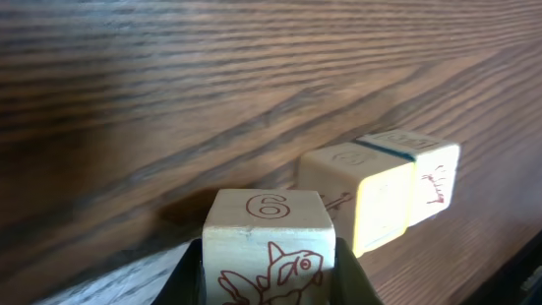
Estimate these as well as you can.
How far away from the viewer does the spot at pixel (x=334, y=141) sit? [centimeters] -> 13.4
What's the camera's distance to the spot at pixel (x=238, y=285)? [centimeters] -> 7.9
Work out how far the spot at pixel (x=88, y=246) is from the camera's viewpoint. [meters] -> 0.088
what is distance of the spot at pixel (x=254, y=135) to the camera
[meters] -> 0.110
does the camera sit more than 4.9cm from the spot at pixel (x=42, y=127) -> Yes.
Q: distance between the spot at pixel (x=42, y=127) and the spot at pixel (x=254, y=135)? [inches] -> 2.4
